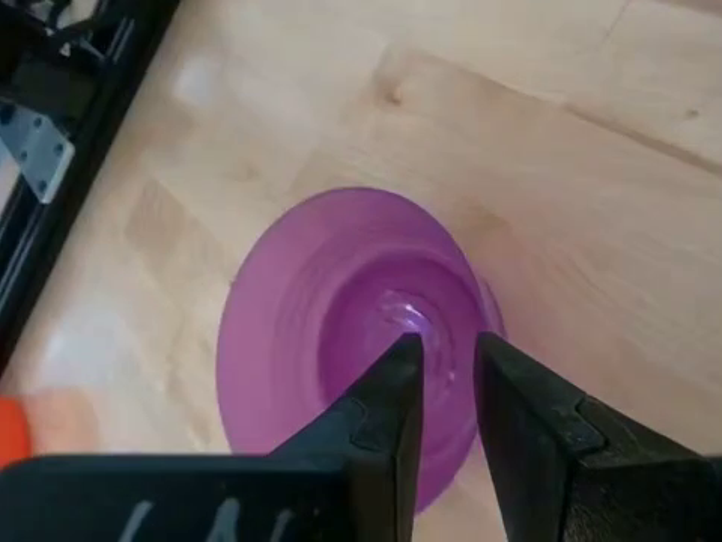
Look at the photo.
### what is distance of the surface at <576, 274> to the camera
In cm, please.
16.7

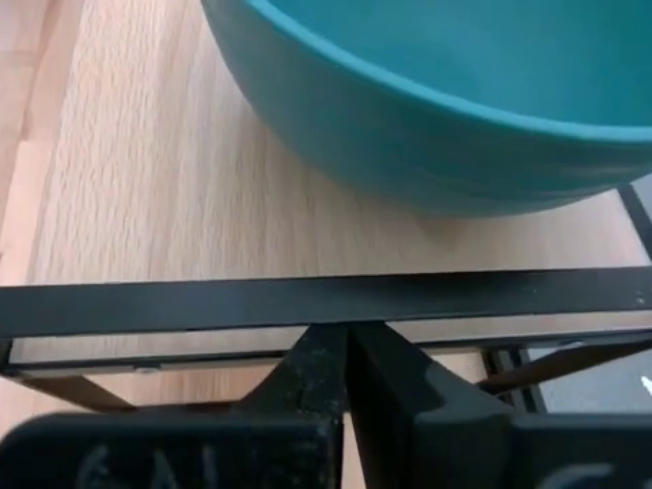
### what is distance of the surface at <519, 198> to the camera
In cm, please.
9.3

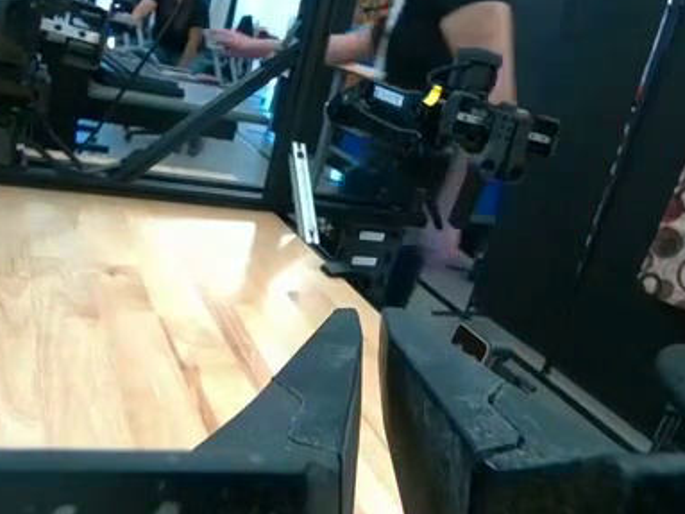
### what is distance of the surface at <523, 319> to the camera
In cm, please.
276.9

